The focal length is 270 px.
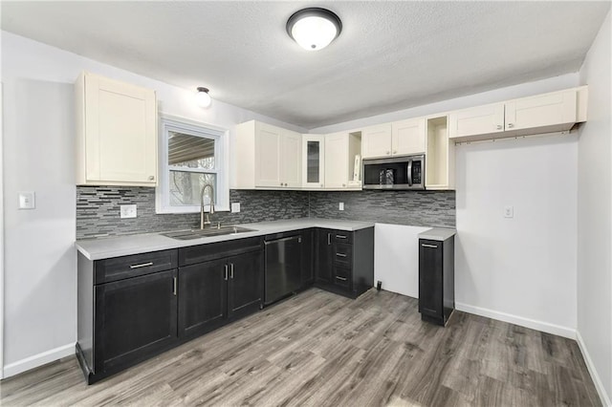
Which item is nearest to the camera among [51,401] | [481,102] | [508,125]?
[51,401]

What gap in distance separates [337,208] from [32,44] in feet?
11.6

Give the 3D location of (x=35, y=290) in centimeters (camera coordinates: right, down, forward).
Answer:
(-200, 65, 200)

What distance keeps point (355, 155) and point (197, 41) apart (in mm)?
2353

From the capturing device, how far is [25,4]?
159 centimetres

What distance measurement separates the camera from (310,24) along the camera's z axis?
1651mm

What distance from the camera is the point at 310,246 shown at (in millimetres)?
3506

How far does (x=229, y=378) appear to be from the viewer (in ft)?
6.16

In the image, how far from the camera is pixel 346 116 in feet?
12.4

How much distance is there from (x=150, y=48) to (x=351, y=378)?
284 centimetres

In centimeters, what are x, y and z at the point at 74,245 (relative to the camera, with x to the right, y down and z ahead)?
(-185, 33, 216)

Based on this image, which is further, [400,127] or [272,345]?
[400,127]

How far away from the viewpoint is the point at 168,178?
2771mm

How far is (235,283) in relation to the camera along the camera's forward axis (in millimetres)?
2611

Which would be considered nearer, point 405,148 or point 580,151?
point 580,151

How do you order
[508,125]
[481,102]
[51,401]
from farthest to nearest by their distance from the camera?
[481,102] → [508,125] → [51,401]

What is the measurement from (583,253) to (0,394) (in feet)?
14.0

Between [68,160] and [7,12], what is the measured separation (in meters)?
0.96

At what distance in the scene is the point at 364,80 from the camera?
2602 millimetres

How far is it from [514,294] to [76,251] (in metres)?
3.99

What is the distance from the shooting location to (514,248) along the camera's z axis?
2695mm

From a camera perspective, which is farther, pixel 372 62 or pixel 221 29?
pixel 372 62

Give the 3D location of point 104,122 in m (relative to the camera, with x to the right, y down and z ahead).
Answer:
(-1.53, -0.61, 2.05)
